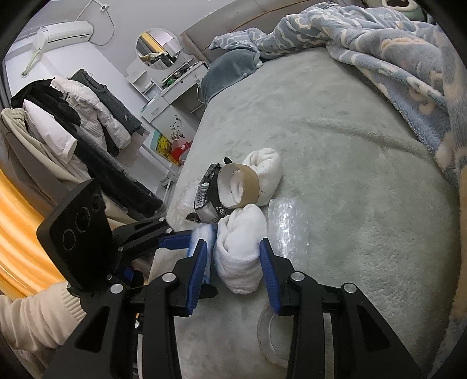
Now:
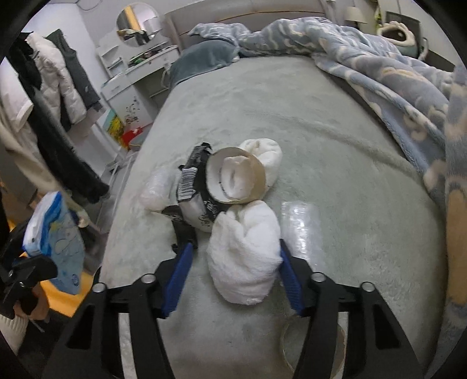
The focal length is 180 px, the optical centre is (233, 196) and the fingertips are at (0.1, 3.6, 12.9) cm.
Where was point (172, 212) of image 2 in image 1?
[193, 218]
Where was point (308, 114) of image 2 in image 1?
[318, 111]
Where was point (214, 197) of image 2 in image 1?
[224, 204]
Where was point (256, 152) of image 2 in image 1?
[257, 162]
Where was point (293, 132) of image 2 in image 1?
[302, 133]
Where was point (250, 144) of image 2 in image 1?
[253, 155]
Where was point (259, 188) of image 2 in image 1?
[250, 194]
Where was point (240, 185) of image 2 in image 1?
[241, 193]
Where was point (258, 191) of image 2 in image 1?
[250, 196]
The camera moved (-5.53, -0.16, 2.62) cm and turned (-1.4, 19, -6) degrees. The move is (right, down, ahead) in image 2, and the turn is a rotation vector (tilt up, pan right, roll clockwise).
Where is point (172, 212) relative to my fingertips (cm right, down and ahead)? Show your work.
Match in image 1: (193, 218)
Lens distortion: small
Corrected for the turn = (193, 218) rotated by (1.4, -19, 6) degrees = (121, 208)
Parallax in x = 121 - 172 = -51 px
Pixels from centre = 121 - 233 = -112 px
Depth = (focal length * move right - pixels from centre * move ahead) / parallax = (180 * (-5.53) - (-112) * 2.62) / (-51) = (-995.4 - (-293.44)) / (-51) = -701.96 / (-51) = 13.8 cm
Right of the camera: about -4.9 cm
Down from the camera: about 1.3 cm
Offset = (right, down, depth) - fingertips = (-4.9, 1.3, 13.8) - (0.1, 3.6, 12.9) = (-5.0, -2.3, 0.9) cm
Would the fingertips close on that exact spot? no
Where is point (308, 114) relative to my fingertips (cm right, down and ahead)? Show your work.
Match in image 1: (318, 111)
Lens distortion: too large to triangulate
Depth: about 24.9 cm
Right of the camera: about 12.2 cm
Down from the camera: about -13.2 cm
Offset = (right, down, depth) - fingertips = (12.2, -13.2, 24.9) - (0.1, 3.6, 12.9) = (12.1, -16.8, 12.0) cm
Would the fingertips close on that exact spot? no
